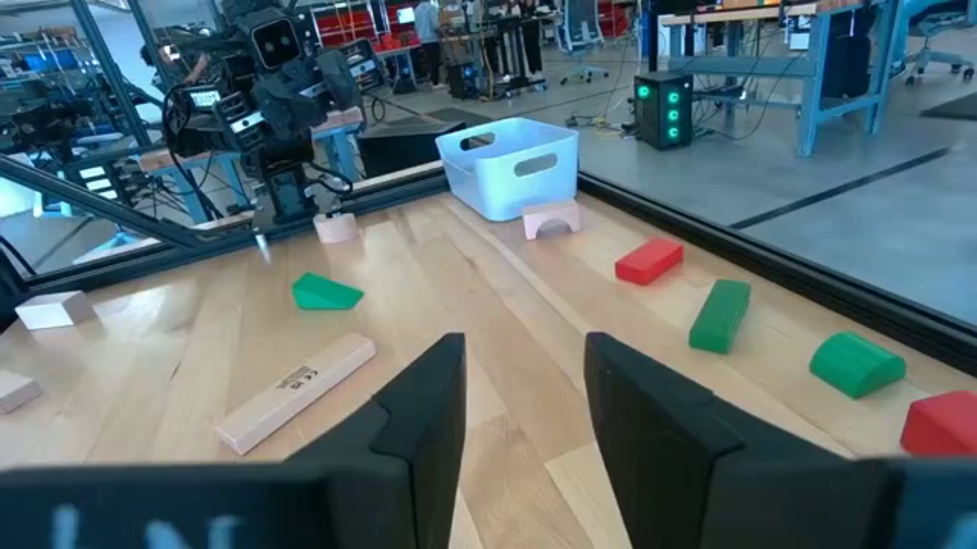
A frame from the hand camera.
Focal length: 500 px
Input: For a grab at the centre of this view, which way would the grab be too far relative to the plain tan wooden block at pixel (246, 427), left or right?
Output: Right.
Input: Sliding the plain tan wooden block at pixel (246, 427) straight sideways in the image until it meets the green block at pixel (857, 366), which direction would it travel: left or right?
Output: Right.
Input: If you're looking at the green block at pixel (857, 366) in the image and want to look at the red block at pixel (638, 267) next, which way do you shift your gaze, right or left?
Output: Left.
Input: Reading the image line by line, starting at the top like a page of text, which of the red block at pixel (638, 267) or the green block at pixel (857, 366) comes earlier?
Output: The red block.
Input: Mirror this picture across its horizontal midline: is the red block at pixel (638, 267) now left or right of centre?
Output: Right.
